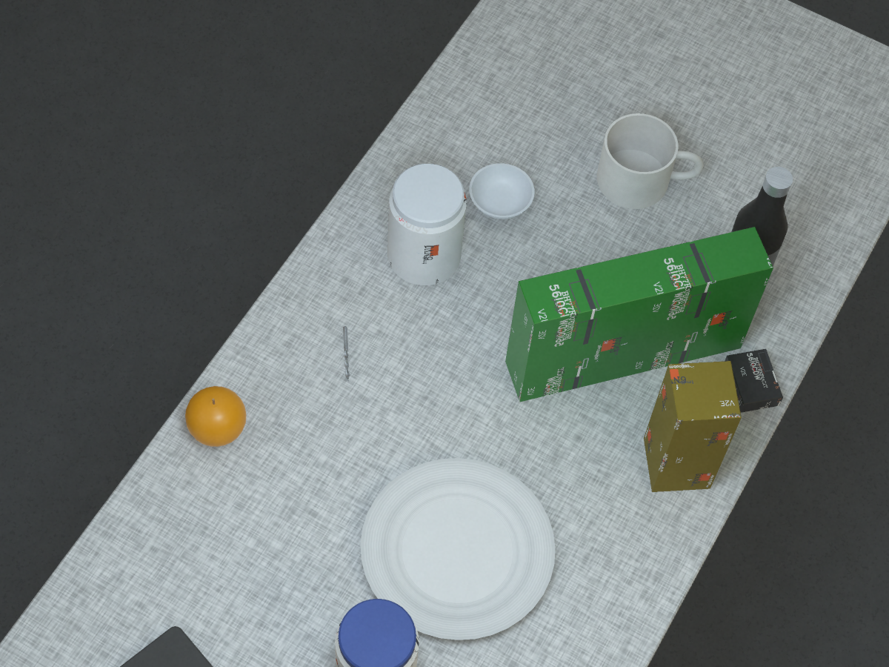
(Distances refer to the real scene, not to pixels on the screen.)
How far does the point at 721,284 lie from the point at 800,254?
27.4 cm

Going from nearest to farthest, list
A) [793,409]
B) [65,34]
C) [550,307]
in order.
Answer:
[550,307], [793,409], [65,34]

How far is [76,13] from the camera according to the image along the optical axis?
3.145 metres

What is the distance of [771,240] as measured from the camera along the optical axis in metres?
1.981

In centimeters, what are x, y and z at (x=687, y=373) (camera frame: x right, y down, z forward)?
(25.9, 4.2, 184.6)

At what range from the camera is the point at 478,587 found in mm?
1906

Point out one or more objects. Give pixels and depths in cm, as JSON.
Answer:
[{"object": "box", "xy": [691, 425], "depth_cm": 183.1}, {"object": "mug", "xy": [641, 161], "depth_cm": 219.9}]

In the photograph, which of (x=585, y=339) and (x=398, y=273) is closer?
(x=585, y=339)

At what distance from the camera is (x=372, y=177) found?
2.172m

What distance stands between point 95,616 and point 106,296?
1.067 metres

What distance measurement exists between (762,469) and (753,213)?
88.1cm

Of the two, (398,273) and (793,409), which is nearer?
(398,273)

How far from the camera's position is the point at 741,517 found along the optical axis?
8.915 ft

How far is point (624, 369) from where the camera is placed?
79.95 inches

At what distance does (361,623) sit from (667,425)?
0.394m

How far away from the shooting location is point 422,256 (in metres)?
2.033

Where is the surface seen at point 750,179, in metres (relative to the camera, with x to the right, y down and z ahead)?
(0.388, -0.195, 2.197)

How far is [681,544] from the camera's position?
1947mm
